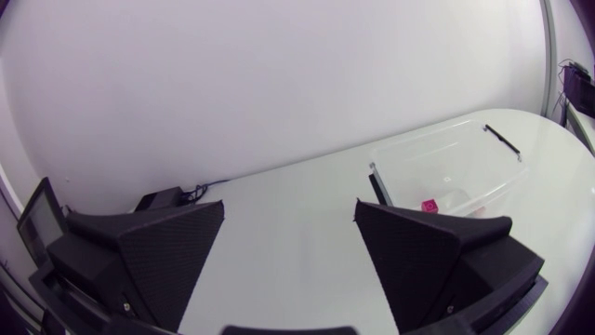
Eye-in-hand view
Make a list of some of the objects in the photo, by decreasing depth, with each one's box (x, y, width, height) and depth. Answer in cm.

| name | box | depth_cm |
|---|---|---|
| black electronic device | [135, 187, 48, 24] | 68.7 |
| pink cube | [421, 199, 18, 14] | 37.2 |

